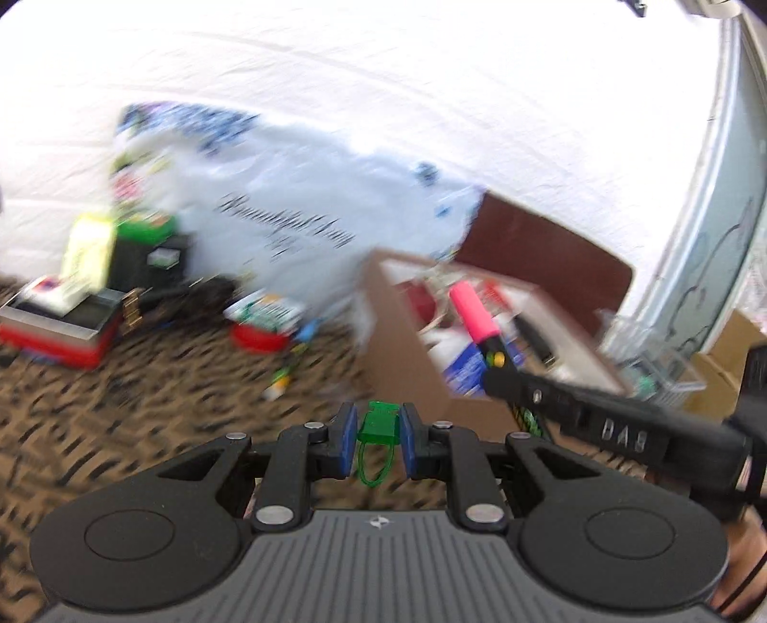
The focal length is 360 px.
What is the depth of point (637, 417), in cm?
10.9
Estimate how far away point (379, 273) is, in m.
0.41
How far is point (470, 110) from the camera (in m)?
0.42
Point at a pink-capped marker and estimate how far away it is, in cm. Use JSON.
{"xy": [475, 317], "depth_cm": 20.7}
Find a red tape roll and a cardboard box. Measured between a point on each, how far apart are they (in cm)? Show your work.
Red tape roll: pixel (259, 338), depth ≈ 39.2 cm
Cardboard box: pixel (403, 345), depth ≈ 33.2 cm
Offset in the image plane ≈ 15.9 cm
Depth offset = 39.2 - 33.2 = 6.0 cm
Straight-line distance = √(offset in the image plane² + depth offset²) = √(15.9² + 6.0²) = 17.0 cm
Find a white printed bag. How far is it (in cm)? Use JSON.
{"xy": [288, 221], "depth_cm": 41.2}
